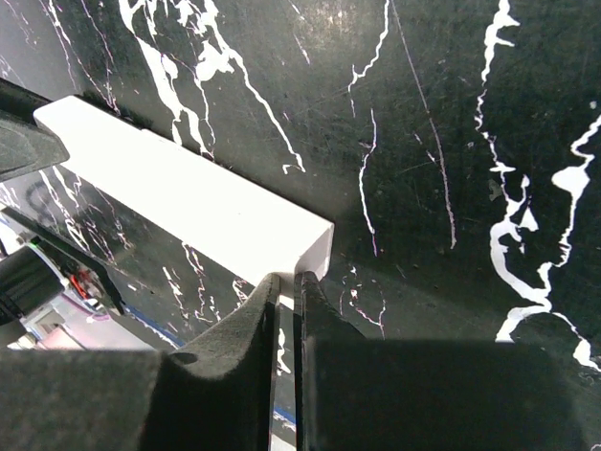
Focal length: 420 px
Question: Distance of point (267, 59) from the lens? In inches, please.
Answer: 4.9 in

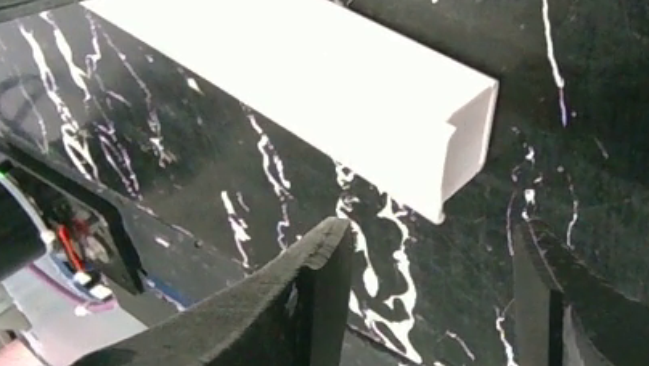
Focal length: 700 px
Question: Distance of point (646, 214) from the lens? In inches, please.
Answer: 6.1 in

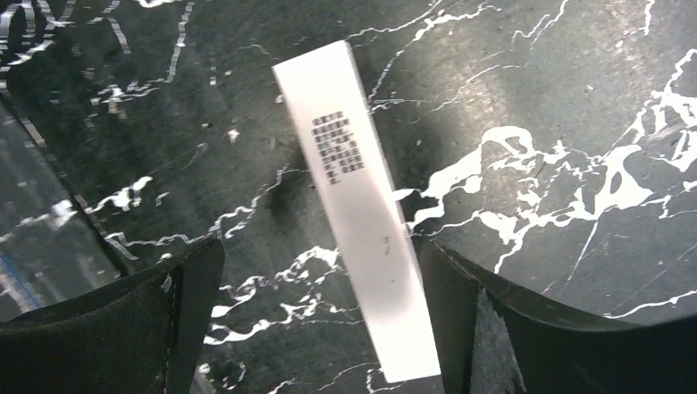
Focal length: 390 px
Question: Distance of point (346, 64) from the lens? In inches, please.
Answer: 5.8 in

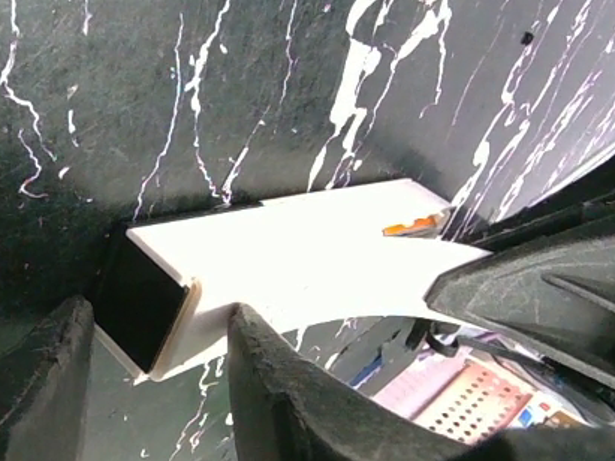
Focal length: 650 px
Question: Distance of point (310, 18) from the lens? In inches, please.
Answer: 5.9 in

